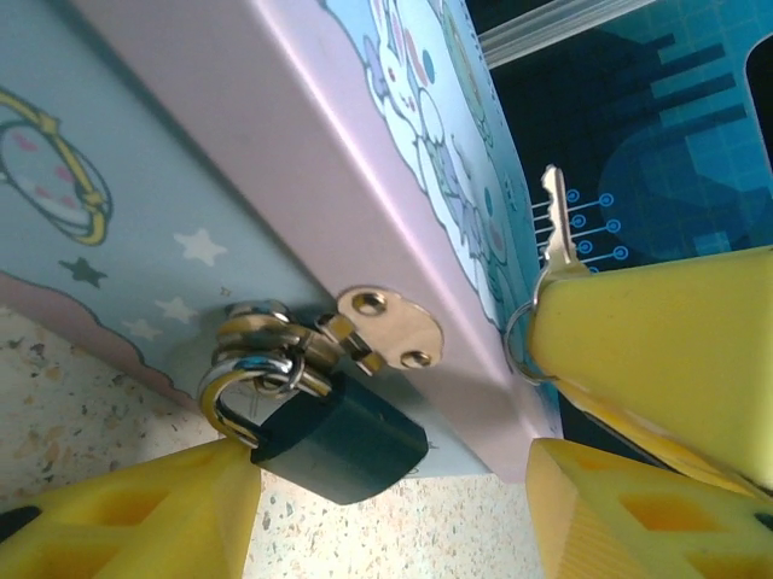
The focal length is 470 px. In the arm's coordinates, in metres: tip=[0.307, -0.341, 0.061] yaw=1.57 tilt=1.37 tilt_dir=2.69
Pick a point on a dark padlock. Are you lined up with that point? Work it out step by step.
Dark padlock: pixel (338, 437)
Spot straight below the gripper: (392, 461)
Gap right in the picture ≈ -0.017 m
Gap up in the picture ≈ 0.000 m
Picture right, in the arm's axes = (cos(yaw), sin(yaw)) = (cos(1.57), sin(1.57)) = (0.001, 1.000)
Picture up, in the arm's axes = (-sin(yaw), cos(yaw)) = (-1.000, 0.001)
Move = gap right × picture right + gap up × picture up = -0.017 × (0.001, 1.000) + 0.000 × (-1.000, 0.001) = (0.000, -0.017) m
Target = tip + move = (0.307, -0.341) + (0.000, -0.017) = (0.307, -0.358) m
Distance to move = √(0.000² + (-0.017)²) = 0.017 m
Lined up (within 0.02 m)? 0.017 < 0.02, so yes
